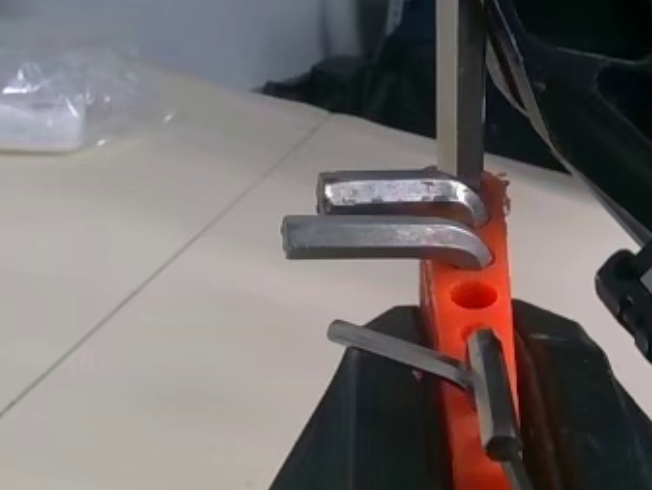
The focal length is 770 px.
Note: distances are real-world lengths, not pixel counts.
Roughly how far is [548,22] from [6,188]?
0.446 m

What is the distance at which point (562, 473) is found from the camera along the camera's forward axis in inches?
2.53

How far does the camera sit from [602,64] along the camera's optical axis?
0.253 feet

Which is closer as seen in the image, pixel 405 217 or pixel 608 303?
pixel 405 217

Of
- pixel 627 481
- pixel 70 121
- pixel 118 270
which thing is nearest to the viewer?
pixel 627 481

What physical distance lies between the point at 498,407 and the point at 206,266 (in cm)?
36.2

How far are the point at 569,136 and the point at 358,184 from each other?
0.024 m

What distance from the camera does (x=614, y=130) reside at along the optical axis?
8.0 centimetres

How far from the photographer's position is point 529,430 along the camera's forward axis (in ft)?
0.234

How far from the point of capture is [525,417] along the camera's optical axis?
7.3cm

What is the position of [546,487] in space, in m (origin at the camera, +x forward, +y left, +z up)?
(0.065, -0.020, -0.022)

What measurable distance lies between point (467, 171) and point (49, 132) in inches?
18.69

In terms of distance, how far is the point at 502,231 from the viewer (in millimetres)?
78

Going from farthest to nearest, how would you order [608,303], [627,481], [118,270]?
[118,270]
[608,303]
[627,481]

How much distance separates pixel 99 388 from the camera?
0.322 metres

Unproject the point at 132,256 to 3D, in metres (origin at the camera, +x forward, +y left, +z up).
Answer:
(0.419, 0.103, -0.007)

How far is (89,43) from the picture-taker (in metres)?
0.554

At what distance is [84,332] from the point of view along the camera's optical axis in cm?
35.4

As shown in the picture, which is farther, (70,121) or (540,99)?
(70,121)

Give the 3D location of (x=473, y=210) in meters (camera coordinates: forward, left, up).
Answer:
(0.078, -0.015, 0.004)

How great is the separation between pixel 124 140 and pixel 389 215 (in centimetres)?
50.7

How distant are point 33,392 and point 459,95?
0.279m

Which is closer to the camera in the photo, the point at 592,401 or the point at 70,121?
the point at 592,401
